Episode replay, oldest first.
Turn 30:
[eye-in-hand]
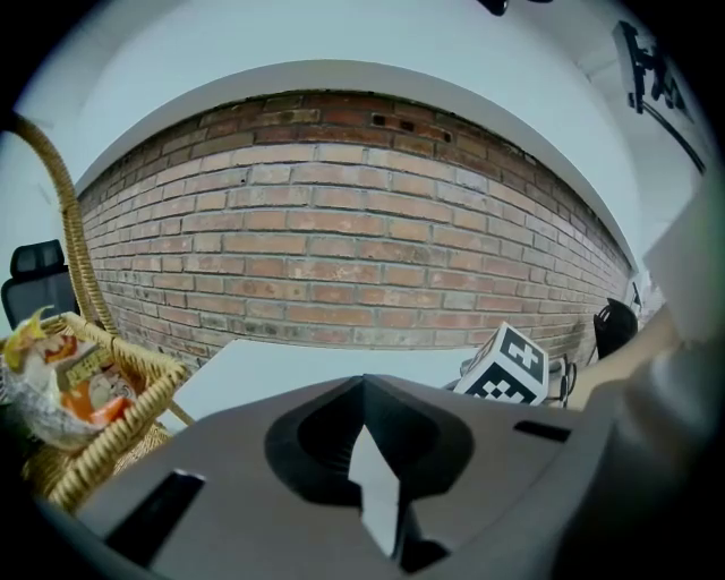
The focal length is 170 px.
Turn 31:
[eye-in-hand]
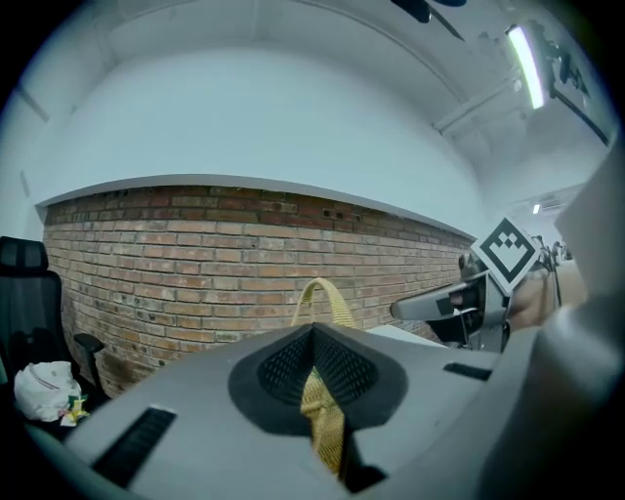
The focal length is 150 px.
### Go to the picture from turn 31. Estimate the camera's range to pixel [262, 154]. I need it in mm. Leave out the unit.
510

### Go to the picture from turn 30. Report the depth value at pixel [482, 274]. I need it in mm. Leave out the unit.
452

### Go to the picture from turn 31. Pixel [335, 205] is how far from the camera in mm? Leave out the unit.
756

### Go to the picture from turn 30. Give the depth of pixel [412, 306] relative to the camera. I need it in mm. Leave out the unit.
456

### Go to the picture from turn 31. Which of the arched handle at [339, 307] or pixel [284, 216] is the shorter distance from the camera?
arched handle at [339, 307]

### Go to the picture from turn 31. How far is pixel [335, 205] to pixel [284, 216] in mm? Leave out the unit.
278

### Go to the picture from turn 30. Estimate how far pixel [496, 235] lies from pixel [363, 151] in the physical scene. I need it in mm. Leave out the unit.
450

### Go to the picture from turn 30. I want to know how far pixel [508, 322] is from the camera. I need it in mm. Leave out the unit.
504

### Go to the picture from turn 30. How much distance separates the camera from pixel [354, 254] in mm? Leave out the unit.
412

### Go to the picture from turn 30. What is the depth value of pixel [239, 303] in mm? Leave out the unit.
419

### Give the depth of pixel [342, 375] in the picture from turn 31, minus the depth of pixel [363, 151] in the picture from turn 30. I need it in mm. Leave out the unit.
-285

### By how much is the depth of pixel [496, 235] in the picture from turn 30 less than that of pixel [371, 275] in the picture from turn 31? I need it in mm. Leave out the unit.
363

